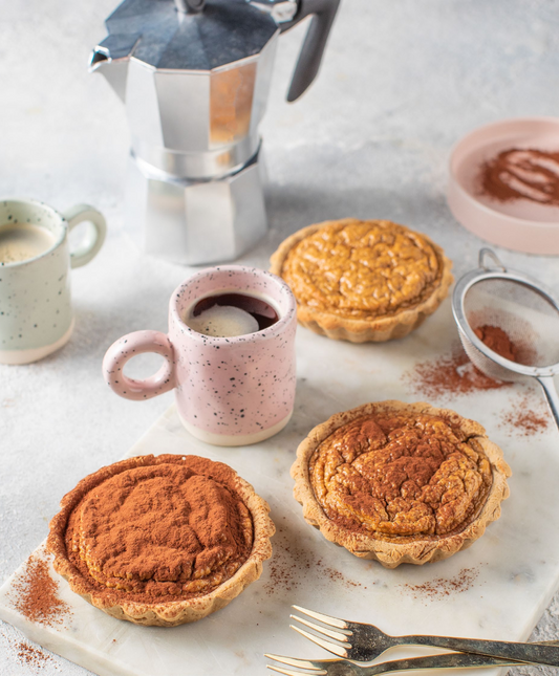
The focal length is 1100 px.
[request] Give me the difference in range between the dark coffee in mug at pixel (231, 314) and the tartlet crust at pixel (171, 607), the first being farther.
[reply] 7.8 centimeters
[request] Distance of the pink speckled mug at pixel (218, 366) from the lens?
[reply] 54.2 centimeters
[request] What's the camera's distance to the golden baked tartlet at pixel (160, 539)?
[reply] 50.6 centimeters
